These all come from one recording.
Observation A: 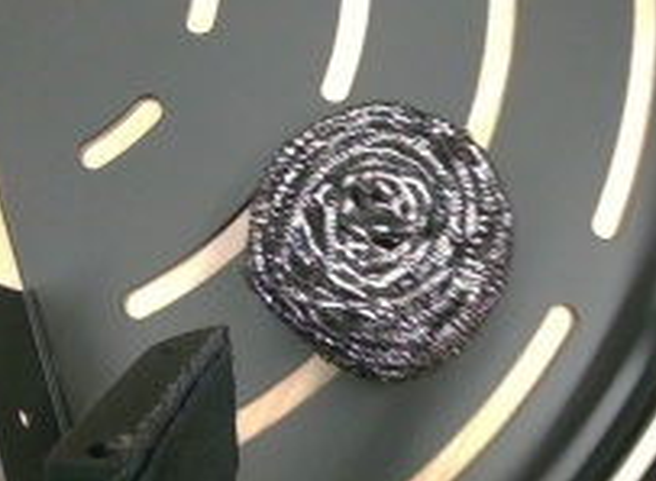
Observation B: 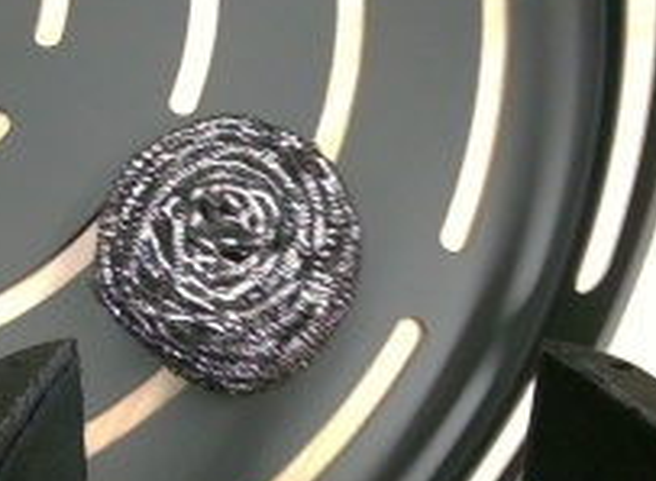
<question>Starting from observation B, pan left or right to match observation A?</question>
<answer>Left.</answer>
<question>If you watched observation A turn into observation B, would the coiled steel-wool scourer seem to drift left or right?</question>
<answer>Left.</answer>
